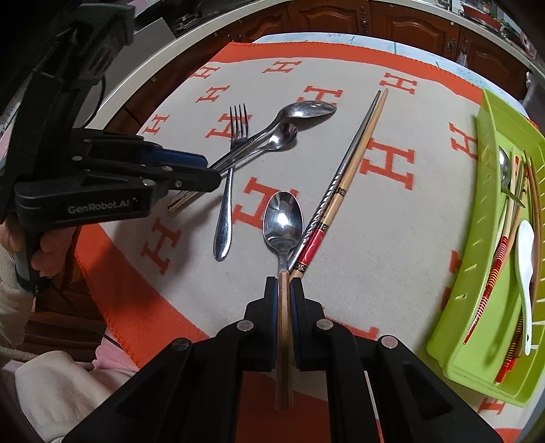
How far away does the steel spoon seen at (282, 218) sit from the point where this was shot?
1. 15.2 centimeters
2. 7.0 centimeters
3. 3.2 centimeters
1.
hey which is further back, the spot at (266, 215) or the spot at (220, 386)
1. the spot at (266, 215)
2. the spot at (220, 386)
1.
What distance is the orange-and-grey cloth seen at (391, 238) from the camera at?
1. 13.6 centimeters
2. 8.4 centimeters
1.
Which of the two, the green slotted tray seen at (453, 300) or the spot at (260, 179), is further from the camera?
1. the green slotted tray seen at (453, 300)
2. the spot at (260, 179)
2.
